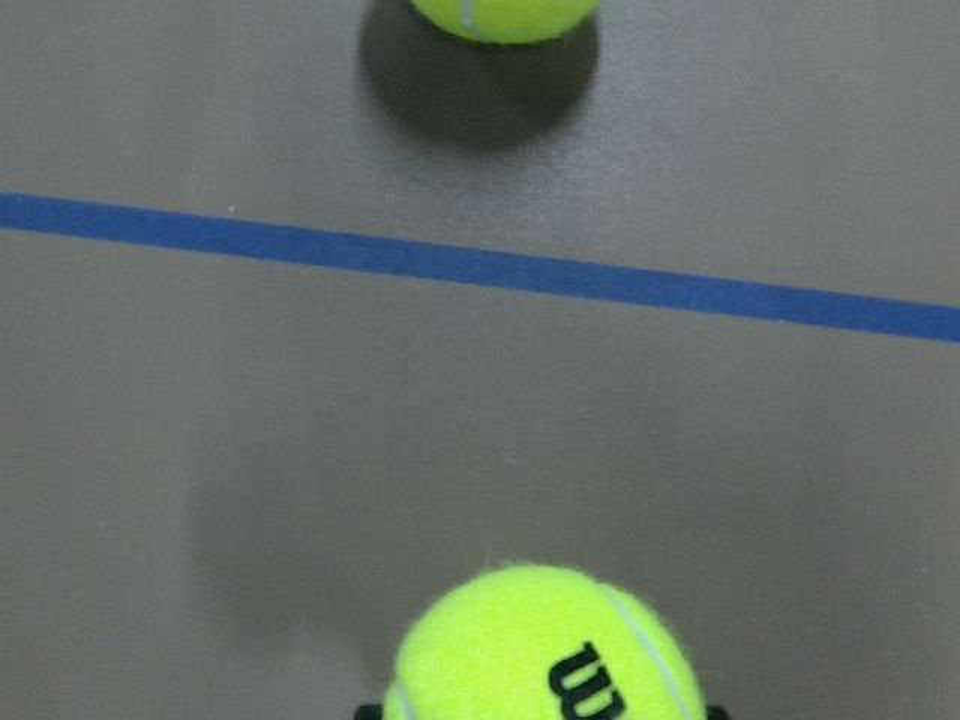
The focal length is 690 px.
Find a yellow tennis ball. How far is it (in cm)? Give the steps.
Position in the image: (528, 641)
Edge pixels: (402, 642), (675, 642)
Apparent size = 675 - 402 = 273 px
Physical size ≈ 5.3 cm
Depth = focal length * physical size / apparent size = 690 * 5.3 / 273 = 13.4 cm
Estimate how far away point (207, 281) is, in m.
0.189
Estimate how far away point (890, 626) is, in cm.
18.3
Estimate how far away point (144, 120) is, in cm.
19.4
